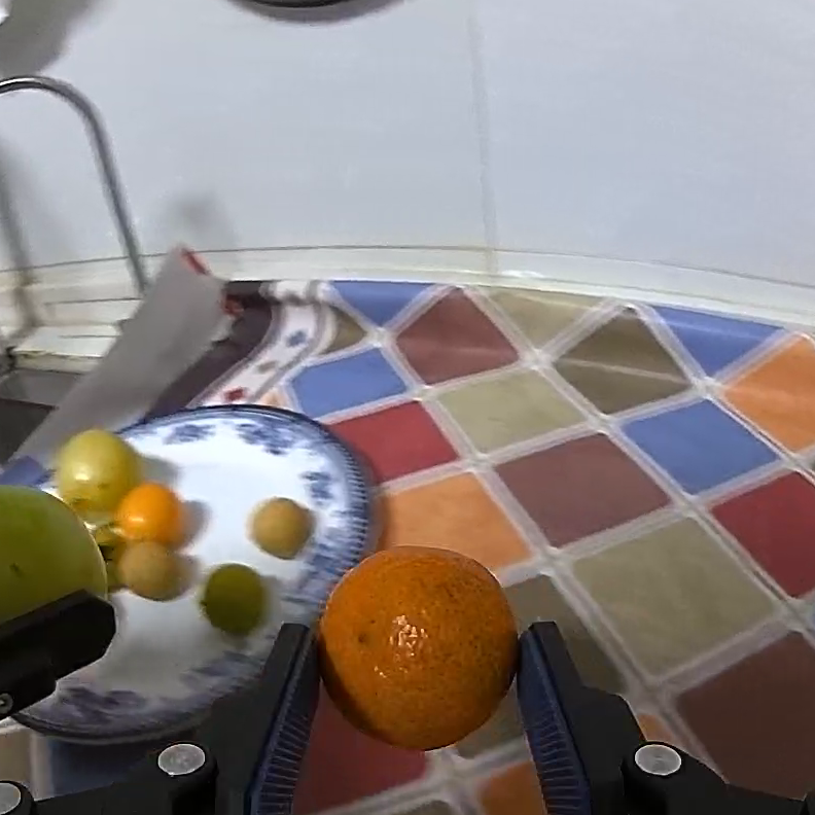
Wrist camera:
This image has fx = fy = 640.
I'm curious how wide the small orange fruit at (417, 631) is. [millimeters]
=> 37 millimeters
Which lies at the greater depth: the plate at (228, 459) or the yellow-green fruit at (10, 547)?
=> the plate
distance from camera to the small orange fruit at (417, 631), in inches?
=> 4.4 inches
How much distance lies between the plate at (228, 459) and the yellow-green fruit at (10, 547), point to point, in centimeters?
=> 21.0 centimeters
